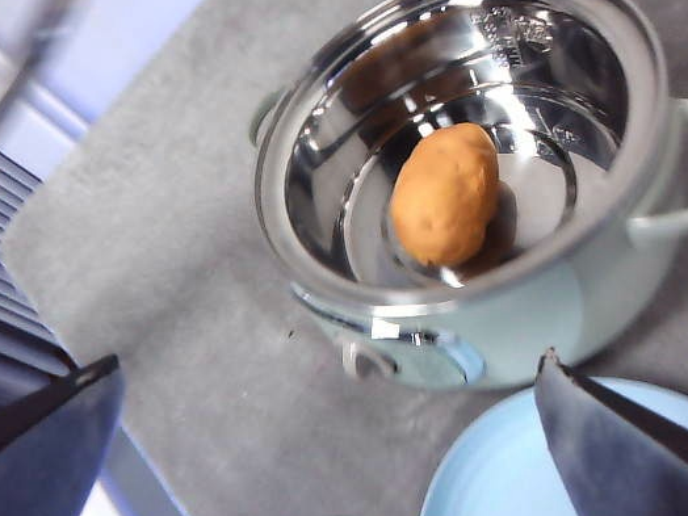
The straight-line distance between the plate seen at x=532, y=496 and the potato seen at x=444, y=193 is 181 millimetres.
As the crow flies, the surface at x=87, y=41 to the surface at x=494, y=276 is 1305 millimetres.
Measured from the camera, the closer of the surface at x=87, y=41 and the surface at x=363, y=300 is the surface at x=363, y=300.
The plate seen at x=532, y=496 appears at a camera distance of 343 millimetres.
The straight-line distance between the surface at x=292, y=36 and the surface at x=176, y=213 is 241 millimetres.
